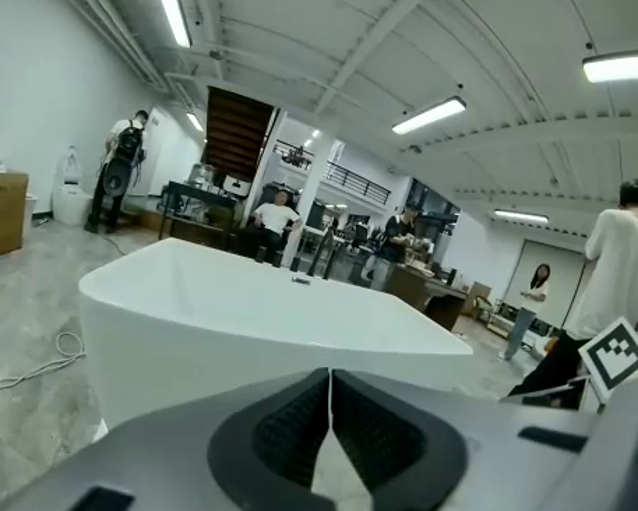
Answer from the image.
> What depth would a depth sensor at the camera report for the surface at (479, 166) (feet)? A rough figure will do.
10
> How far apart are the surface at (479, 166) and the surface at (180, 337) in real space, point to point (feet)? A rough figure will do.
15
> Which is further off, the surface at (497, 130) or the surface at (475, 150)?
surface at (475, 150)
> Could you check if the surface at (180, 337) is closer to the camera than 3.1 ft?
Yes.
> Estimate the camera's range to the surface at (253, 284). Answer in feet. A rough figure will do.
4
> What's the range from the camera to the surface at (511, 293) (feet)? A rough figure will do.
15
